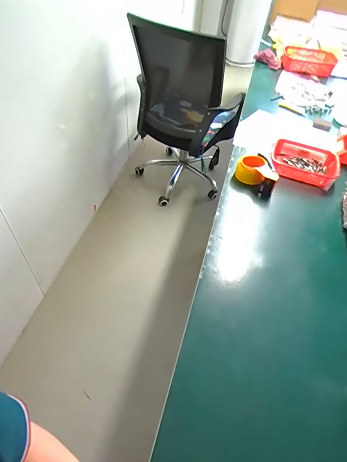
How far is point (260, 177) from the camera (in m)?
0.924
